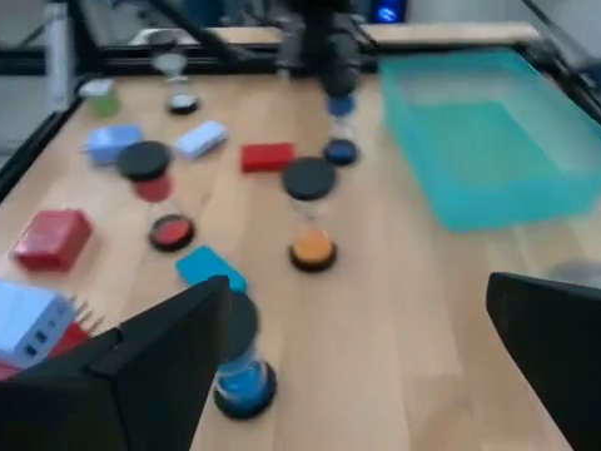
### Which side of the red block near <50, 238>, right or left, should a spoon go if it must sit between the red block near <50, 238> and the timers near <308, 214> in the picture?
right

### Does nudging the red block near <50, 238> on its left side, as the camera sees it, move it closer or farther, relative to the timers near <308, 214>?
closer

